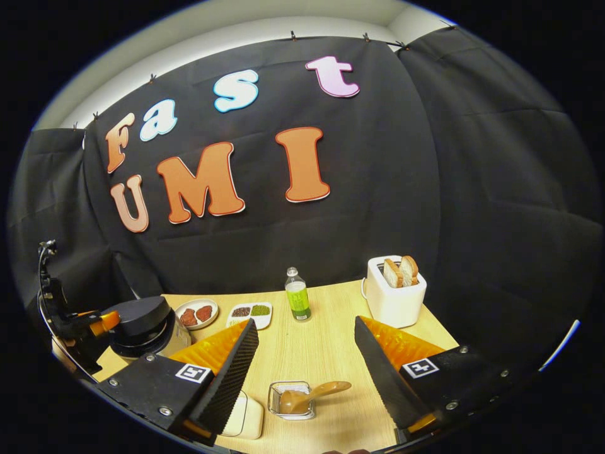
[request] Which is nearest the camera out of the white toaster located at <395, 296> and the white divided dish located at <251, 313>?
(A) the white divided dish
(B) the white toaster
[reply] (B) the white toaster
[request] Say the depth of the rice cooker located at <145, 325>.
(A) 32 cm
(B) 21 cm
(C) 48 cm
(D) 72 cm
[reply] (A) 32 cm
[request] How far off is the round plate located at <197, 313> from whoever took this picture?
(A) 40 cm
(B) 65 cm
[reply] (B) 65 cm
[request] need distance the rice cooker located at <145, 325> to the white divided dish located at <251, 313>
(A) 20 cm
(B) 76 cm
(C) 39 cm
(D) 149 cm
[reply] (C) 39 cm
